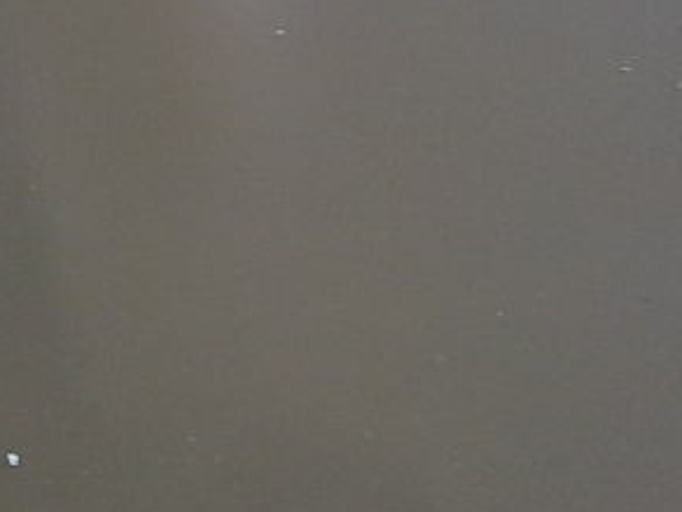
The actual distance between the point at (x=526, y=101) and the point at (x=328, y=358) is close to 10.2 cm.
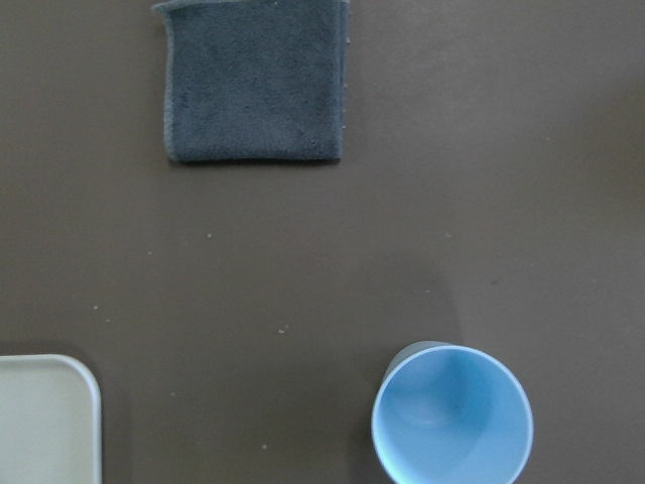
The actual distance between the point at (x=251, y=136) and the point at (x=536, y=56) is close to 20.4 cm.
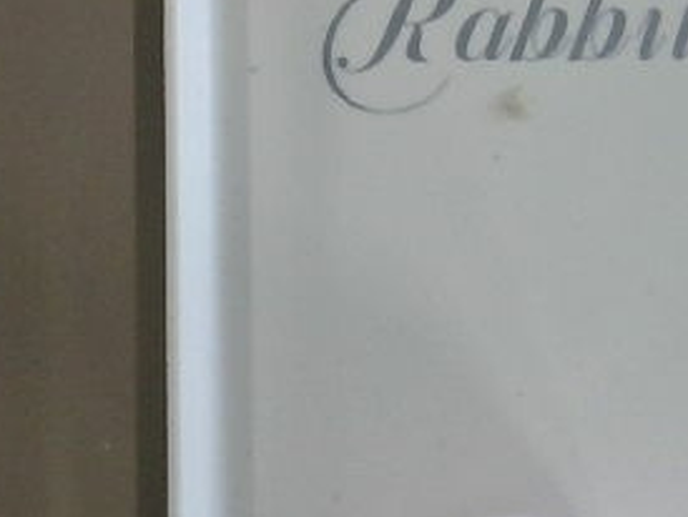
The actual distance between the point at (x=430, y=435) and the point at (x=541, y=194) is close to 5.1 cm.
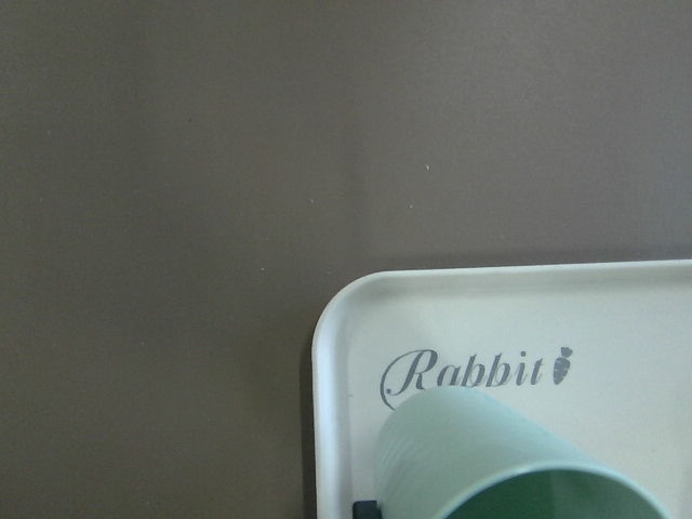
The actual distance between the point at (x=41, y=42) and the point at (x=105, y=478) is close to 20.5 cm.
